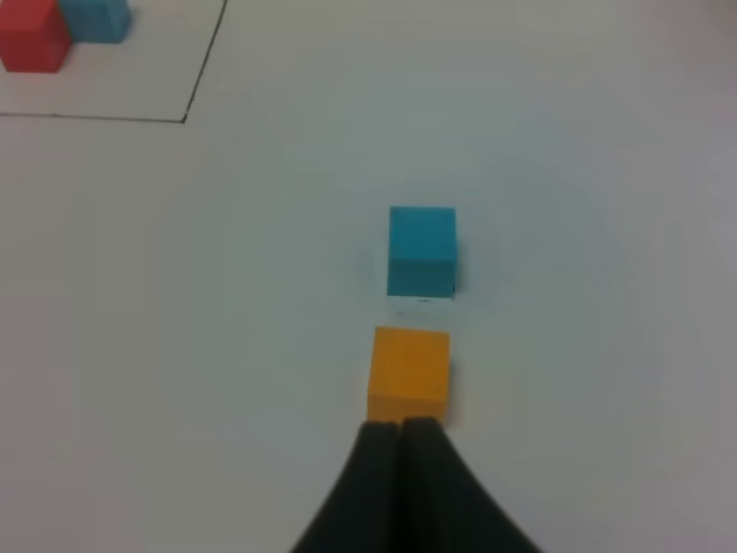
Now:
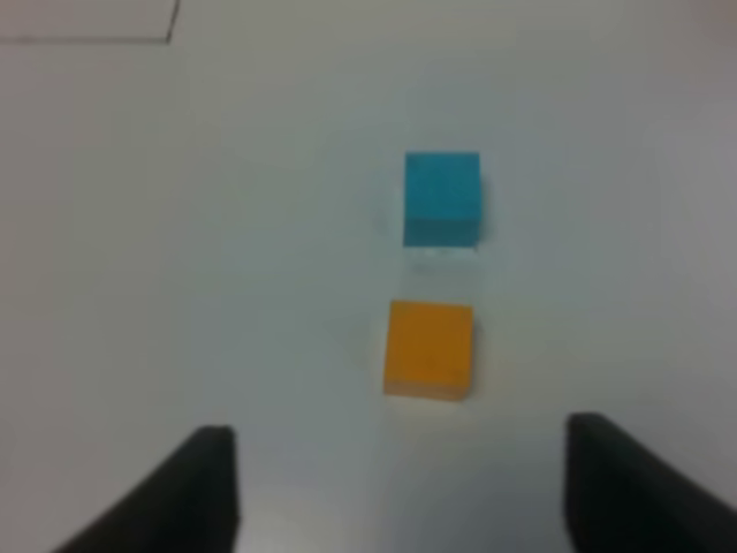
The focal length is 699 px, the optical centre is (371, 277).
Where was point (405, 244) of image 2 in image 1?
[389, 292]
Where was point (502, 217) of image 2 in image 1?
[477, 272]
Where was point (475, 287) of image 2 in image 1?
[452, 329]
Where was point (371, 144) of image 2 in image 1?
[359, 209]
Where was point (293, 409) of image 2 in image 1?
[277, 430]
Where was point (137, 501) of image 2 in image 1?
on the gripper
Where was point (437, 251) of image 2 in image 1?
[417, 298]
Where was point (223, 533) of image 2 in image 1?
on the gripper
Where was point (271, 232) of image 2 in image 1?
[265, 276]
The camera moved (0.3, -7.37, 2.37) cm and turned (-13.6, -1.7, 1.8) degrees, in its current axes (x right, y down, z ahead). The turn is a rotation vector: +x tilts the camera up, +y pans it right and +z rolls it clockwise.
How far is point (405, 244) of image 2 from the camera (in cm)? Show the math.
Same point in image 1: (389, 292)
Lens distortion: small
Corrected for the turn = (389, 292) rotated by (13.6, 1.7, -1.8) degrees = (408, 123)
Disparity in y = 123 - 244 = -121 px
Pixels from centre = 123 - 277 = -154 px
Depth = (focal length * move down - pixels from centre * move ahead) / disparity = (699 * (-7.37) - (-154) * 2.37) / (-121) = (-5151.63 - (-364.98)) / (-121) = -4786.65 / (-121) = 39.6 cm
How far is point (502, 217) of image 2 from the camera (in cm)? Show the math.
Same point in image 1: (477, 272)
Lens distortion: small
Corrected for the turn = (477, 272) rotated by (13.6, 1.7, -1.8) degrees = (499, 98)
Disparity in y = 98 - 217 = -119 px
Pixels from centre = 98 - 277 = -179 px
Depth = (focal length * move down - pixels from centre * move ahead) / disparity = (699 * (-7.37) - (-179) * 2.37) / (-119) = (-5151.63 - (-424.23)) / (-119) = -4727.4 / (-119) = 39.7 cm
